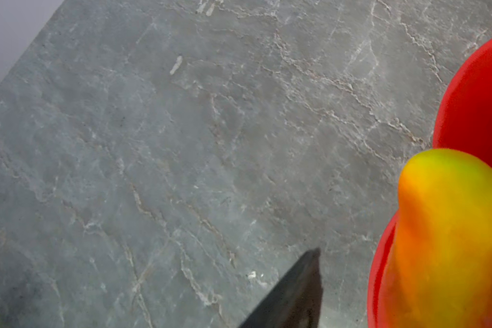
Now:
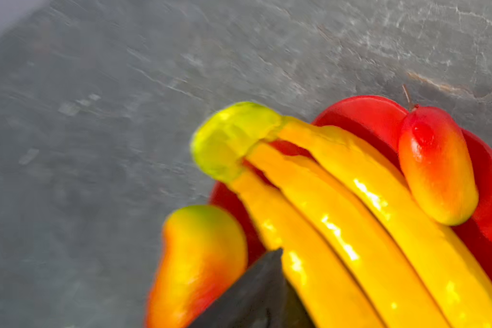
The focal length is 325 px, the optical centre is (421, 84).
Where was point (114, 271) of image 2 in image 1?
[291, 212]
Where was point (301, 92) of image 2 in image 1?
out of view
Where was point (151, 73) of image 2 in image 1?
out of view
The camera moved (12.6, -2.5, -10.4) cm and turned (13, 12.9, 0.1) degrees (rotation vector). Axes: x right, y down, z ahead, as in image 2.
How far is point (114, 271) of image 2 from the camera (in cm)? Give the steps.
Match in image 1: (291, 212)
Lens distortion: small, but non-square pixels can throw off triangulation
Estimated depth ≈ 26.2 cm
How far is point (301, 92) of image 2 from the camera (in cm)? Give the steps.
Match in image 1: out of view, so can't triangulate
Estimated depth ≈ 31.5 cm
